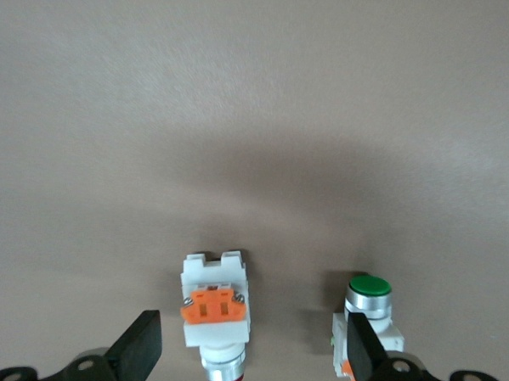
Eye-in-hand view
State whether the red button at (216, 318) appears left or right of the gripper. left
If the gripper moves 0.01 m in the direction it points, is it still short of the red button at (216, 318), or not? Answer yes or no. yes
